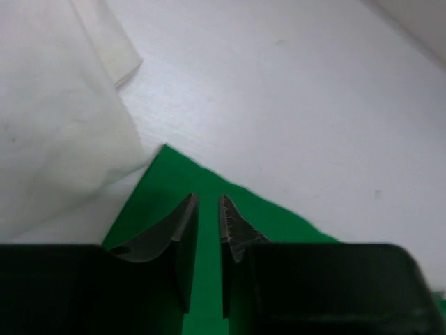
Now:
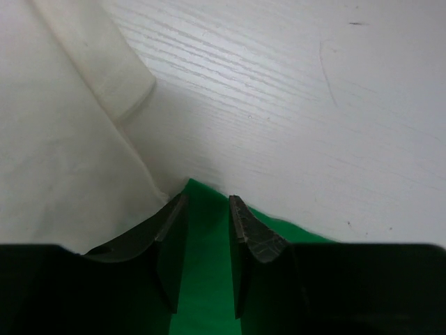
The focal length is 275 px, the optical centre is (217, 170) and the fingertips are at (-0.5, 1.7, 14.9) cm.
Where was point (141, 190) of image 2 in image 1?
[128, 146]
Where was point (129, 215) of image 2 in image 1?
[118, 165]
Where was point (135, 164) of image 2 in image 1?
[126, 121]
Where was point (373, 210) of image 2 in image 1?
[302, 181]
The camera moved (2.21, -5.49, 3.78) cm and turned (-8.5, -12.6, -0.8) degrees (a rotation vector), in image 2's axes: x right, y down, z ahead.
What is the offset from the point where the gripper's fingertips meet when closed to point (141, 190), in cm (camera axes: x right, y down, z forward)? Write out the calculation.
Match in image 1: (128, 146)
Lens distortion: small
Corrected for the turn = (128, 146) rotated by (8.5, 12.6, 0.8) degrees = (191, 105)
Disparity in y = 105 - 190 = -85 px
Pixels from centre = 105 - 170 = -65 px
Depth = (focal length × move down - pixels from centre × move ahead) / disparity = (275 × (-5.49) - (-65) × 3.78) / (-85) = (-1509.75 - (-245.7)) / (-85) = -1264.05 / (-85) = 14.9 cm
Right of the camera = (x - centre x) × depth / focal length = (141 - 217) × 14.9 / 275 = -4.1 cm
Down from the camera = (y - centre y) × depth / focal length = (190 - 170) × 14.9 / 275 = 1.1 cm
Offset = (right, down, depth) - fingertips = (-4.1, 1.1, 14.9) - (-0.5, 1.7, 14.9) = (-3.6, -0.6, 0.0) cm
If I closed now, would that point be between the fingertips? maybe
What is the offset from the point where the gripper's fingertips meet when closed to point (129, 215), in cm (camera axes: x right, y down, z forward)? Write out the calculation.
Match in image 1: (118, 165)
Lens distortion: small
Corrected for the turn = (118, 165) rotated by (8.5, 12.6, 0.8) degrees = (182, 124)
Disparity in y = 124 - 215 = -91 px
Pixels from centre = 124 - 170 = -46 px
Depth = (focal length × move down - pixels from centre × move ahead) / disparity = (275 × (-5.49) - (-46) × 3.78) / (-91) = (-1509.75 - (-173.88)) / (-91) = -1335.87 / (-91) = 14.7 cm
Right of the camera = (x - centre x) × depth / focal length = (129 - 217) × 14.7 / 275 = -4.7 cm
Down from the camera = (y - centre y) × depth / focal length = (215 - 170) × 14.7 / 275 = 2.4 cm
Offset = (right, down, depth) - fingertips = (-4.7, 2.4, 14.7) - (-0.5, 1.7, 14.9) = (-4.2, 0.7, -0.2) cm
If I closed now, would that point be between the fingertips? maybe
